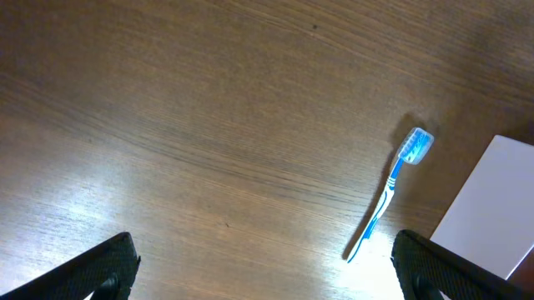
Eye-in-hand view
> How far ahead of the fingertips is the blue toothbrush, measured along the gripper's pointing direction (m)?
0.183 meters.
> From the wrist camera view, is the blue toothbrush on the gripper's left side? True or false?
False.
